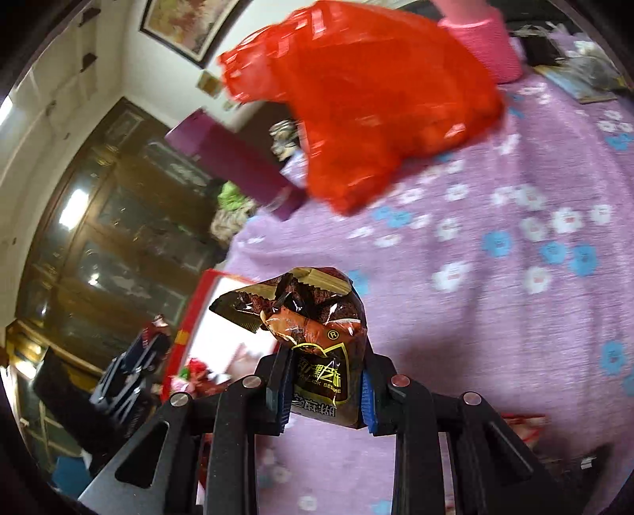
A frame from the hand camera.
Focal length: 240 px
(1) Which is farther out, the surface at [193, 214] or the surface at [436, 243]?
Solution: the surface at [193, 214]
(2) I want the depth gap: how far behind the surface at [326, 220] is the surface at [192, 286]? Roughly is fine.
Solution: about 259cm
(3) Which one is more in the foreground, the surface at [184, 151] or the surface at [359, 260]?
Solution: the surface at [359, 260]
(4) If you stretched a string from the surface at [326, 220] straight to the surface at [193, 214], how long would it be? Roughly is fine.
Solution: about 314cm
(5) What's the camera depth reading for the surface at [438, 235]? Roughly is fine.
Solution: about 17cm
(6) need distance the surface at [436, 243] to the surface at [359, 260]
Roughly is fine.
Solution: about 7cm
